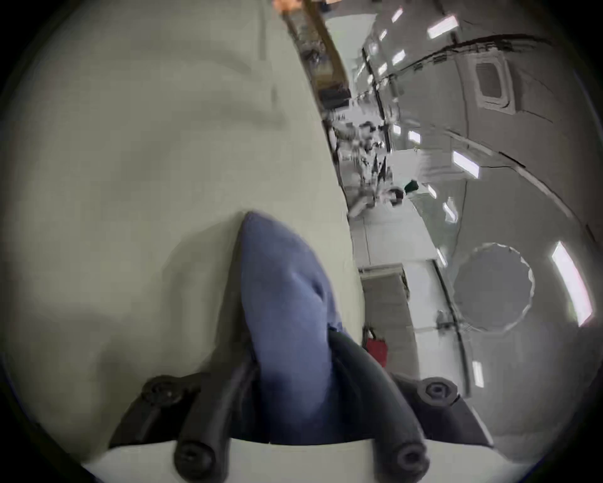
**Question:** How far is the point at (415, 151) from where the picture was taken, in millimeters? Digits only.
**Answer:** 4659

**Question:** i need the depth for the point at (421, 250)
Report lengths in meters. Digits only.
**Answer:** 2.676

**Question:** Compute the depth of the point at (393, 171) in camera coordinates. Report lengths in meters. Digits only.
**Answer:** 5.181

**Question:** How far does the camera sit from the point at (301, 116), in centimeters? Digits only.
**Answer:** 37.5

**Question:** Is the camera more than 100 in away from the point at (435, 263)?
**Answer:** Yep.

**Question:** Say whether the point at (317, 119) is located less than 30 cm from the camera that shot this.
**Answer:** Nope.

